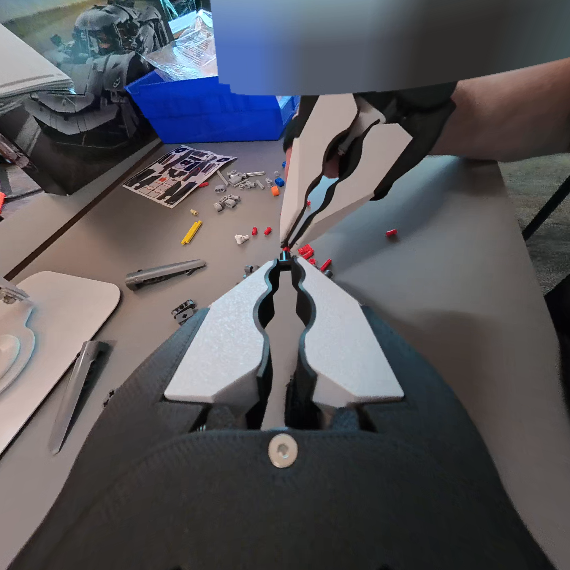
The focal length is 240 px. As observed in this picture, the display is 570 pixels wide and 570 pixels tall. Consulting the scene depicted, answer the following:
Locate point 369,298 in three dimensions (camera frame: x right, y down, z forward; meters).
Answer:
(0.076, 0.012, 0.216)

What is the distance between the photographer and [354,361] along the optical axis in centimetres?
7.2

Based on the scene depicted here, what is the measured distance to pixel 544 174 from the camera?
4.396ft

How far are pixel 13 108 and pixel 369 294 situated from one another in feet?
1.851

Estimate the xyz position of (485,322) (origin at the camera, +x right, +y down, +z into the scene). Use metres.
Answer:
(0.157, 0.029, 0.187)

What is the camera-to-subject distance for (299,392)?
177 mm

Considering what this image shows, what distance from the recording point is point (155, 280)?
267 millimetres

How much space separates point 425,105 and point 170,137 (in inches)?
20.20

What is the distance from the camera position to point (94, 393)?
0.673ft

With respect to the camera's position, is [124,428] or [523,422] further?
[523,422]

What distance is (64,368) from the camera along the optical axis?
220mm

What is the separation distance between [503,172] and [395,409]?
196.6cm

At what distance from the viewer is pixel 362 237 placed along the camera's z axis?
0.860 feet

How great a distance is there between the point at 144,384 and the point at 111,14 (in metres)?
0.655

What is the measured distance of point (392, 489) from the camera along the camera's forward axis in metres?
0.044

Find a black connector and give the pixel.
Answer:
(284,256)

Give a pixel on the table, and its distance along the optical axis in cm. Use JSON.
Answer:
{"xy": [432, 277], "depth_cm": 21.8}

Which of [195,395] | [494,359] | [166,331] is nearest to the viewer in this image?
[195,395]

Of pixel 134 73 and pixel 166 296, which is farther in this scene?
pixel 134 73
